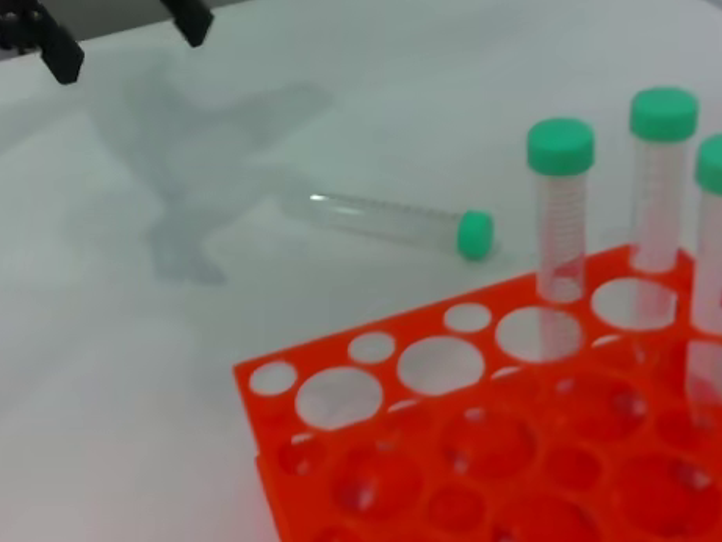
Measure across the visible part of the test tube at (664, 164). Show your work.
True span ≈ 6.4 cm
Opposite edges: (664, 88), (664, 271)
Apparent span = 271 - 88 = 183 px
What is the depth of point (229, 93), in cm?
61.9
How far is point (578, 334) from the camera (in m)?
0.323
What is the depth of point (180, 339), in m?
0.422
